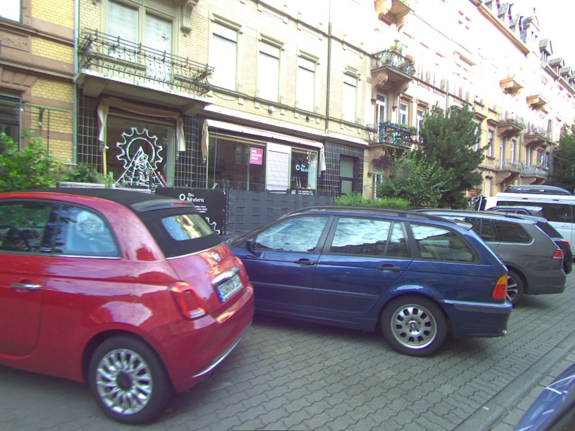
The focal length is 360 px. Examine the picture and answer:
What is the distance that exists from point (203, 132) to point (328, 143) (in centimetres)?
637

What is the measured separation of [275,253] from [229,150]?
601 inches

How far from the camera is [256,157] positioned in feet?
46.1

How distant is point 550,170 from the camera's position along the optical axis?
4067 cm

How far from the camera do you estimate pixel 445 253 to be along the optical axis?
391 centimetres

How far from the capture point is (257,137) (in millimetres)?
13861

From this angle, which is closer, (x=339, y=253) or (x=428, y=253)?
(x=428, y=253)

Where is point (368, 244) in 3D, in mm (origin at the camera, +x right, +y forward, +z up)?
(1183, 5293, -404)

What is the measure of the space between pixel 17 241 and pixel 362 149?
16655 millimetres

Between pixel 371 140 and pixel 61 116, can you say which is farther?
pixel 371 140

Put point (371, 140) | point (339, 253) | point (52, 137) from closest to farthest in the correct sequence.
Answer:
point (339, 253) → point (52, 137) → point (371, 140)

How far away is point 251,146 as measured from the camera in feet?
49.7

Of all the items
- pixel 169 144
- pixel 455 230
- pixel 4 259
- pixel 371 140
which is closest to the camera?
pixel 4 259

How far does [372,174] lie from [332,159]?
3.25m

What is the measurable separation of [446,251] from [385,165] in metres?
16.4

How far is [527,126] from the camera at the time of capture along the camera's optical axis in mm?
31330

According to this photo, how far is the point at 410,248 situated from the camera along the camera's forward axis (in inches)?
147

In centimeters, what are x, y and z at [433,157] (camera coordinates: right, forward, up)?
(678, 1695, 262)

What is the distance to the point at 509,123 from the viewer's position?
29844mm

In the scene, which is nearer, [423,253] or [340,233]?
[423,253]

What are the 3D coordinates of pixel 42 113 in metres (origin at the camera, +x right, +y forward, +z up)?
(-6.28, 8.82, 2.52)

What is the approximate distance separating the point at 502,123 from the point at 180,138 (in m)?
28.6

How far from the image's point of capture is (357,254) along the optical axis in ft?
17.7
